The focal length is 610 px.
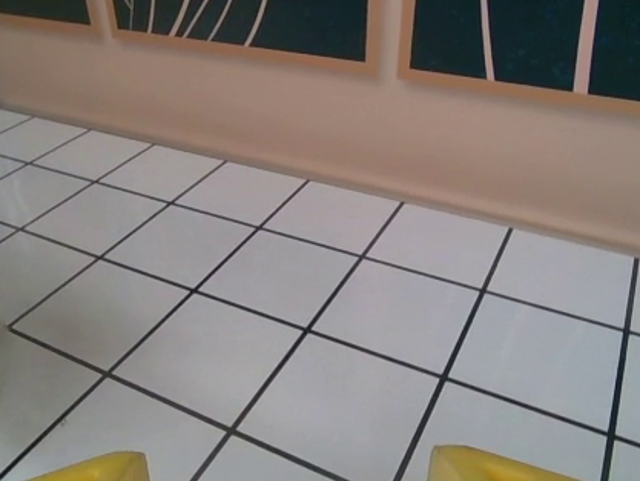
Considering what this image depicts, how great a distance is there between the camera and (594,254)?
51.2 cm

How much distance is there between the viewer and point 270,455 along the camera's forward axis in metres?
0.345

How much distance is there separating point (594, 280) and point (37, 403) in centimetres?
41.5

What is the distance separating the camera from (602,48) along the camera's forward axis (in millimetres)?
485

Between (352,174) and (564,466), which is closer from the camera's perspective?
(564,466)

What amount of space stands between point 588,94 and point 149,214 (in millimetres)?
392

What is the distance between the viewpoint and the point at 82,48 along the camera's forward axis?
728mm

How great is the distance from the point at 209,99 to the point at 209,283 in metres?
0.281

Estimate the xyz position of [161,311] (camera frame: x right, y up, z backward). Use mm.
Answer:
(-120, -53, -450)

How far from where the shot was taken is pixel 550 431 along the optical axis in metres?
0.364

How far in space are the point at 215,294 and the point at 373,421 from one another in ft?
0.545

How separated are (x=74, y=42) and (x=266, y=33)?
0.279 meters

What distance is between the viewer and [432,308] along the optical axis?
456 millimetres

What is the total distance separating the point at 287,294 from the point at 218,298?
0.175 ft

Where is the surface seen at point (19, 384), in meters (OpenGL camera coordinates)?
(-0.200, -0.096, -0.386)

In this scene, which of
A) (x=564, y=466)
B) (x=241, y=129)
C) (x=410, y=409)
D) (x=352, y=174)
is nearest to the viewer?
(x=564, y=466)

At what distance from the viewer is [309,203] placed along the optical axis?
57.9 cm

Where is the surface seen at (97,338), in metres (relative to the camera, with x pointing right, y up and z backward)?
(-0.160, -0.071, -0.423)

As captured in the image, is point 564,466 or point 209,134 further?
point 209,134

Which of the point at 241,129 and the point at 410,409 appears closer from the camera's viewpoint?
the point at 410,409

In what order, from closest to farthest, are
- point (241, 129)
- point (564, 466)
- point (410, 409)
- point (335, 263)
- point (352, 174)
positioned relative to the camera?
1. point (564, 466)
2. point (410, 409)
3. point (335, 263)
4. point (352, 174)
5. point (241, 129)

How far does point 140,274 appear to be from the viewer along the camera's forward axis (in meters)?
0.488

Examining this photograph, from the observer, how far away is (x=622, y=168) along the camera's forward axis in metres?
0.520
